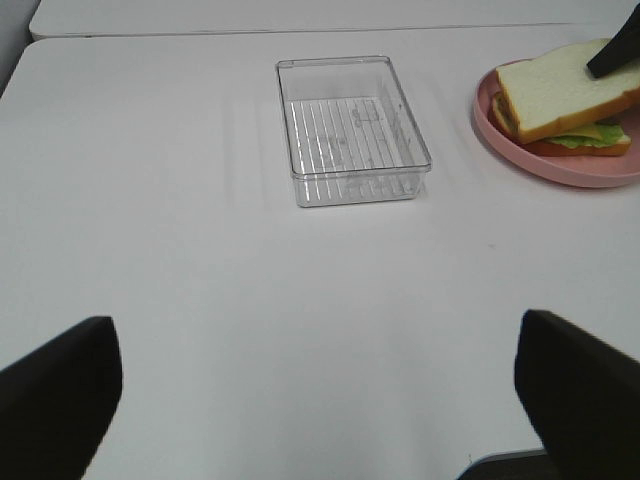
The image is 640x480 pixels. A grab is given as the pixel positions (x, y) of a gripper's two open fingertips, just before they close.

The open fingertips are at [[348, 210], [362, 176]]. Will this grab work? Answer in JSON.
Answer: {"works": true}

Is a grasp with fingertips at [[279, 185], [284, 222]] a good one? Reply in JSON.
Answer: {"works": false, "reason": "slips"}

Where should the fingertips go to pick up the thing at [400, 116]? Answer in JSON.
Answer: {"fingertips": [[273, 141], [298, 137]]}

